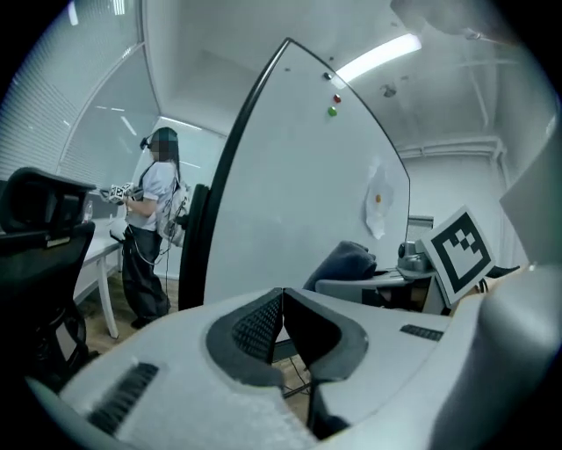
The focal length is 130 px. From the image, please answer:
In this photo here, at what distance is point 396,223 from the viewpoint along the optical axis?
62.0cm

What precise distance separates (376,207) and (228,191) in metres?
0.518

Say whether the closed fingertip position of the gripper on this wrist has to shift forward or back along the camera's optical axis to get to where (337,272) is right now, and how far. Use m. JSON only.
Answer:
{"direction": "forward", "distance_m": 0.032}

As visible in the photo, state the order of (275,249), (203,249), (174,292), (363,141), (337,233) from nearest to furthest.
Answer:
1. (203,249)
2. (275,249)
3. (337,233)
4. (363,141)
5. (174,292)

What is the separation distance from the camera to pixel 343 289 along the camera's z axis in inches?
4.84

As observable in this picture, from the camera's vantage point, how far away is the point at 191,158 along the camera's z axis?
66.24 inches

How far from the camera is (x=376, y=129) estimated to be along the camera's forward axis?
1.513 ft

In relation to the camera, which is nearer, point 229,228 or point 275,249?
point 229,228

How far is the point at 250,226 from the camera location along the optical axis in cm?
22.8

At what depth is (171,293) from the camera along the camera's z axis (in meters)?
1.326

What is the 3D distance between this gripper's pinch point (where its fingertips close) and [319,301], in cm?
3.5

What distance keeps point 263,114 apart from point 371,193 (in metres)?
0.438

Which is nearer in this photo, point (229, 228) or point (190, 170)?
point (229, 228)

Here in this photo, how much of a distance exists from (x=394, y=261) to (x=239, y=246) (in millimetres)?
941

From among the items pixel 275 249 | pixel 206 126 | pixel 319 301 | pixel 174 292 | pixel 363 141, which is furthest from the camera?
pixel 206 126

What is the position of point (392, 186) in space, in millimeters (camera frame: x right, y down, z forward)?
(589, -202, 559)

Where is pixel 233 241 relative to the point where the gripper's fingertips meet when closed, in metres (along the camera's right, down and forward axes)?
(-0.088, -0.026, 0.104)

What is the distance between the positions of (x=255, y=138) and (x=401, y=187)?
94.6 cm

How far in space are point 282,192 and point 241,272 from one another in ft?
0.552

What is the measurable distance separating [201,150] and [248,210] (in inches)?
87.53

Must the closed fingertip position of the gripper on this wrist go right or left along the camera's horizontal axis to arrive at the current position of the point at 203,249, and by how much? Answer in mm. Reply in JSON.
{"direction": "left", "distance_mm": 127}

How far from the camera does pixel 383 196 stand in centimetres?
47.5

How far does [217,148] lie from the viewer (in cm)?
183.4

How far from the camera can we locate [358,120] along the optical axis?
38.2 centimetres

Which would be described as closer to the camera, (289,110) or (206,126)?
(289,110)

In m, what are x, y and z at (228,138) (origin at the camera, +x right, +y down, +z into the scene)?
(-0.088, -0.148, 0.194)

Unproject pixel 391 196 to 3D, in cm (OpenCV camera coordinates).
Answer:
(52.3, -13.6, 51.4)
